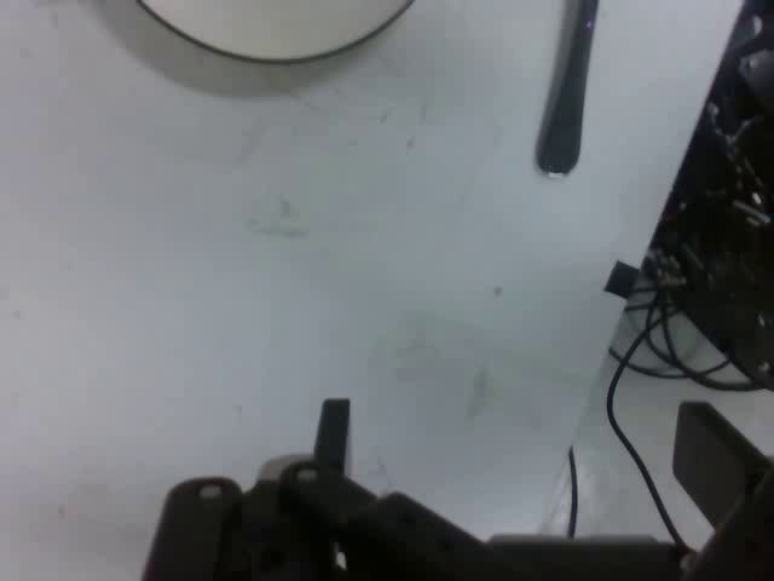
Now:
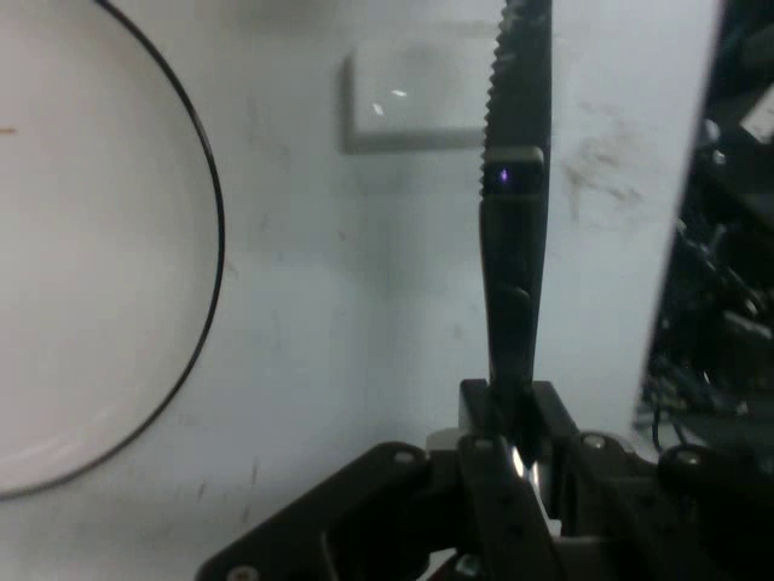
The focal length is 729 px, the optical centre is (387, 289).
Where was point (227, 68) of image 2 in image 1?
out of view
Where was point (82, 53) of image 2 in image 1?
out of view
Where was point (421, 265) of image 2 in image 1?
out of view
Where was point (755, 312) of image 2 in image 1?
[759, 203]
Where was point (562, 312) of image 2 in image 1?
[662, 35]
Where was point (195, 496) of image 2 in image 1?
[374, 125]
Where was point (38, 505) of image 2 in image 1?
[261, 109]
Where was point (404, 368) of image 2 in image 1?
[542, 56]
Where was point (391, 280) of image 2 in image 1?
out of view
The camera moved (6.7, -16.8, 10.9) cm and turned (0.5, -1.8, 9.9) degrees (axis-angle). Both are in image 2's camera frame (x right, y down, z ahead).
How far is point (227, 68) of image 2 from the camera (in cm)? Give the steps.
Match in image 1: out of view, so can't triangulate
Depth by eye: about 27.4 cm
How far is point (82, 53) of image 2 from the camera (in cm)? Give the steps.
Match in image 1: out of view, so can't triangulate
Depth by eye: about 27.0 cm
